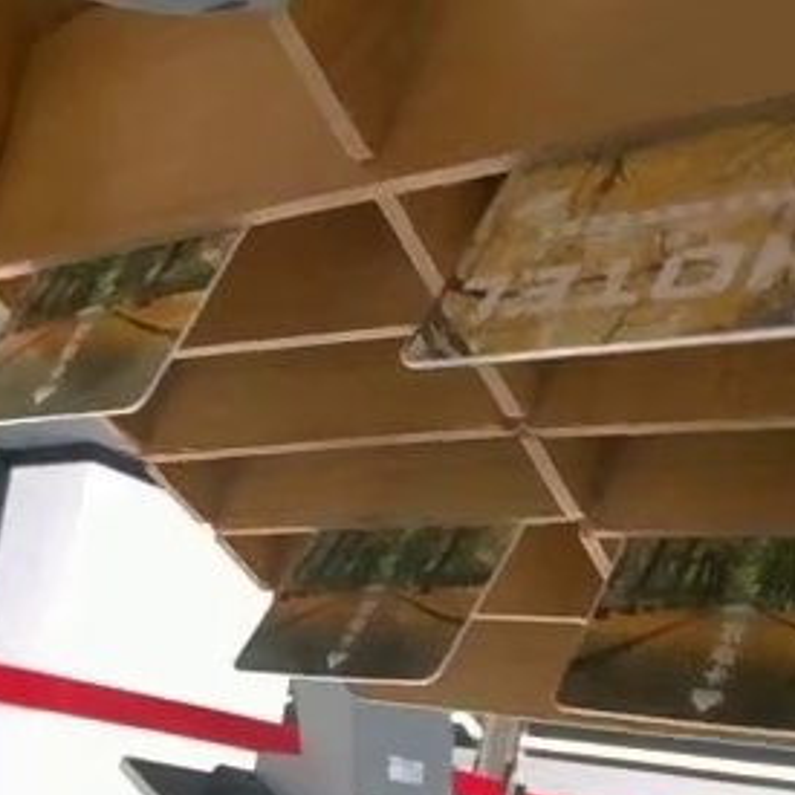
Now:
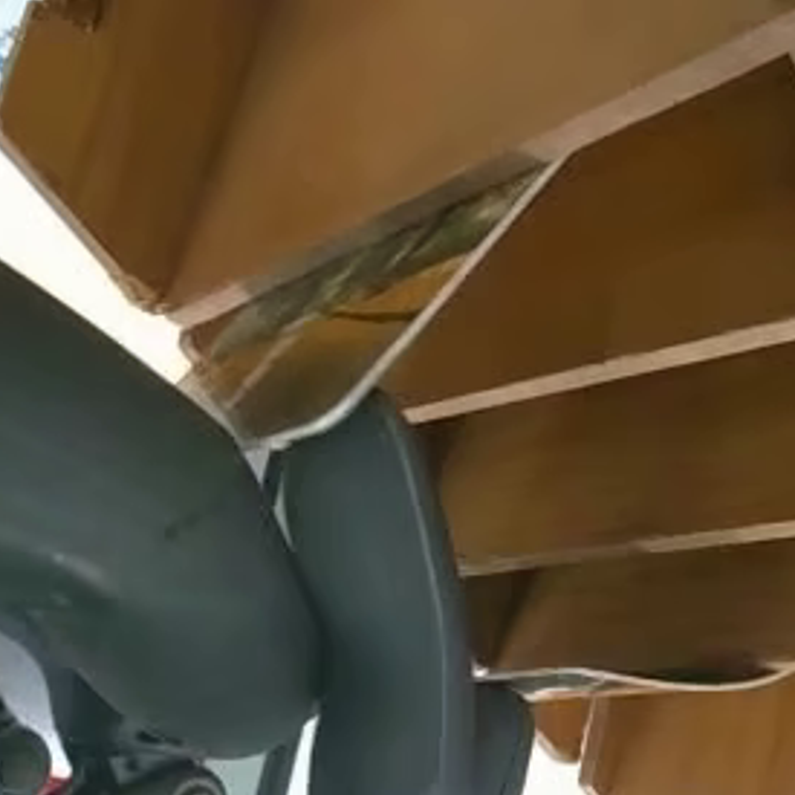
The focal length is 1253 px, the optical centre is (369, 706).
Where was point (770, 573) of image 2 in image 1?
[391, 460]
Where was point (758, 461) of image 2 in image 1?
[377, 396]
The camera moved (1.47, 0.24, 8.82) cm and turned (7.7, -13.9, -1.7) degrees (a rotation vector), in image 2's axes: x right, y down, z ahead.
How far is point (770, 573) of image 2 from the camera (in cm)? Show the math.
Match in image 1: (391, 460)
Lens distortion: small
Corrected for the turn = (391, 460) rotated by (-7.7, 13.9, 1.7) degrees = (705, 632)
Shift in x = 705 - 770 = -65 px
Pixels from centre = 705 - 369 = 336 px
Depth = (focal length * move right - pixels from centre * move ahead) / shift = (1253 * 1.47 - 336 * 8.82) / (-65) = (1841.91 - 2963.52) / (-65) = -1121.61 / (-65) = 17.3 cm
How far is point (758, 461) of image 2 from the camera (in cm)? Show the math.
Match in image 1: (377, 396)
Lens distortion: small
Corrected for the turn = (377, 396) rotated by (-7.7, 13.9, 1.7) degrees = (691, 569)
Shift in y = 569 - 461 = 108 px
Pixels from centre = 569 - 706 = -137 px
Depth = (focal length * move down - pixels from centre * move ahead) / shift = (1253 * 0.24 - (-137) * 8.82) / 108 = (300.72 - (-1208.34)) / 108 = 1509.06 / 108 = 14.0 cm
